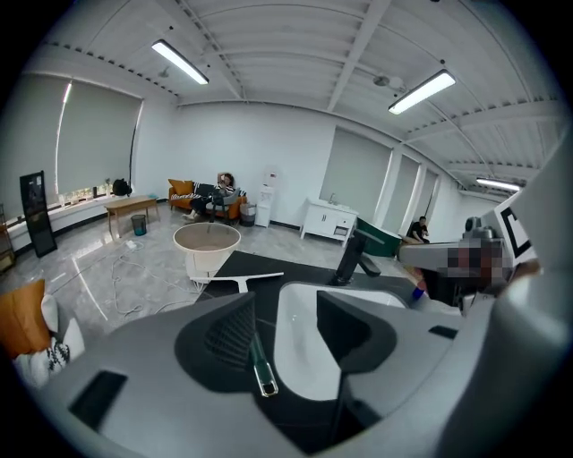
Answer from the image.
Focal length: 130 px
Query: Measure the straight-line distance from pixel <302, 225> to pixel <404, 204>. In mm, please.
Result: ~2790 mm
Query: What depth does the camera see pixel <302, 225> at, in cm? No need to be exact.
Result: ~299 cm
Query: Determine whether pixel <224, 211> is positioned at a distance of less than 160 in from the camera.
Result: yes
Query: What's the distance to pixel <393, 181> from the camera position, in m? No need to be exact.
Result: ~2.61 m
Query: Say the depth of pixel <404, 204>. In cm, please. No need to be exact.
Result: ~286 cm
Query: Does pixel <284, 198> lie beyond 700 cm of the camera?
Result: no
